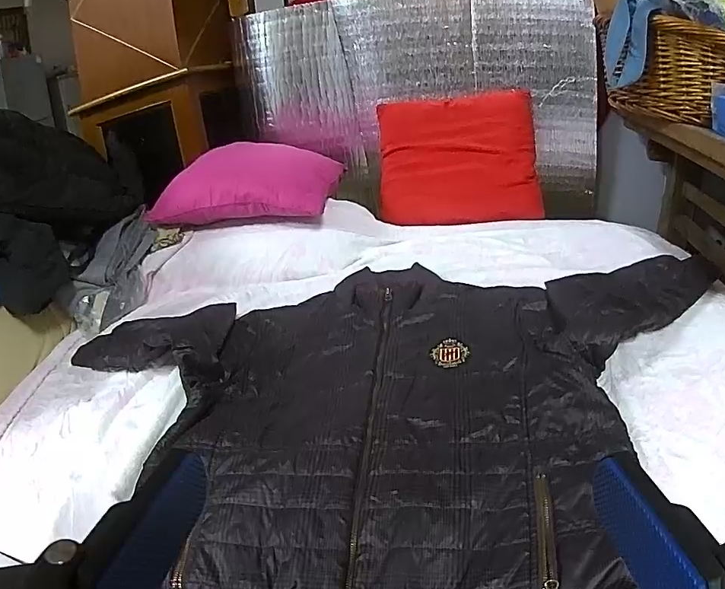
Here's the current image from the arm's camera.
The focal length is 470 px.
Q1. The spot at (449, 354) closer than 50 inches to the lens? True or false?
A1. True.

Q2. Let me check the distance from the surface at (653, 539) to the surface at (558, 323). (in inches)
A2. 20.3 inches.

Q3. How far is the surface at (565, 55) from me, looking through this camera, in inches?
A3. 40.1 inches.

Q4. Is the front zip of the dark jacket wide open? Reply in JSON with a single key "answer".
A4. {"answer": "no"}

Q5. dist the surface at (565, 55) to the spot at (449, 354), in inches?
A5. 36.6 inches.

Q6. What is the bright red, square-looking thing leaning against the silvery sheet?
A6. It is a red cushion.

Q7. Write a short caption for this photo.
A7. Dark padded jacket laid out on a bed

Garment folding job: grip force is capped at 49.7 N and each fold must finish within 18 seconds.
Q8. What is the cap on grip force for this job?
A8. The grip force is capped at 49.7 N.

